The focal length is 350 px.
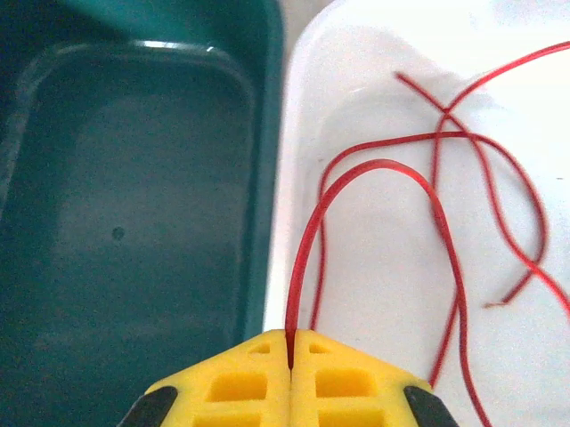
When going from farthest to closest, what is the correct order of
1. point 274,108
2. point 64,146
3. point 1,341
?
point 64,146 → point 1,341 → point 274,108

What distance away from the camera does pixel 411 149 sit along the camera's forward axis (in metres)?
0.189

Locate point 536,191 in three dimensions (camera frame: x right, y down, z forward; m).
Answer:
(0.133, -0.014, 0.183)

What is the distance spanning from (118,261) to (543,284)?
21.6 centimetres

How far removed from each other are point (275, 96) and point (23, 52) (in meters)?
0.158

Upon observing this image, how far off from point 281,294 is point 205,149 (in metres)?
0.107

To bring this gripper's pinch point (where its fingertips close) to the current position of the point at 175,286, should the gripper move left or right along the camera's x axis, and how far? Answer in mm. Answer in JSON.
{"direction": "left", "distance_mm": 56}

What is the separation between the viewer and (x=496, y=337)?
16.9cm

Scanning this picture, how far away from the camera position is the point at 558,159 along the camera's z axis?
18.5cm

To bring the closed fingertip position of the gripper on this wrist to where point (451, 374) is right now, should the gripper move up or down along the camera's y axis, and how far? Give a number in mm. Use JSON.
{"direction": "down", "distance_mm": 40}

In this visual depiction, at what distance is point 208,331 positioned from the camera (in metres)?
0.171

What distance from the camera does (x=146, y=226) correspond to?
0.183 meters

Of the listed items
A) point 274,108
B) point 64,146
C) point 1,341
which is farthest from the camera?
point 64,146

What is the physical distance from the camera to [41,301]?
0.176 metres

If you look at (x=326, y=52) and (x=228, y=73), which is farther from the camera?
(x=228, y=73)

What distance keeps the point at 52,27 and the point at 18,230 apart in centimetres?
11.1

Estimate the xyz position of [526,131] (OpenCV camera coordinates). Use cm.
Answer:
(13.1, -4.7, 18.9)

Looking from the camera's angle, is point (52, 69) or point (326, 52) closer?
point (326, 52)

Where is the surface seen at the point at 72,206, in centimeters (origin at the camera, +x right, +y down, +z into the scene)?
(-11.4, -0.6, 18.6)

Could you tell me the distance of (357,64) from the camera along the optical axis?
16.6cm

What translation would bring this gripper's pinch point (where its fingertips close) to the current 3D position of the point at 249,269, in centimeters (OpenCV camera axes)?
(-1.8, -0.9, 8.0)

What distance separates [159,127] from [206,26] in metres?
0.059

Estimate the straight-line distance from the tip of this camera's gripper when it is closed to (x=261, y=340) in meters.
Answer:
0.014

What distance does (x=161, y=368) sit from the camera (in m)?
0.168

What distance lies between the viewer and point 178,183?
187 millimetres

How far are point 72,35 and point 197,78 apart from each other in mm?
72

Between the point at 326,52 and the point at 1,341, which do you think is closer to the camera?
the point at 326,52
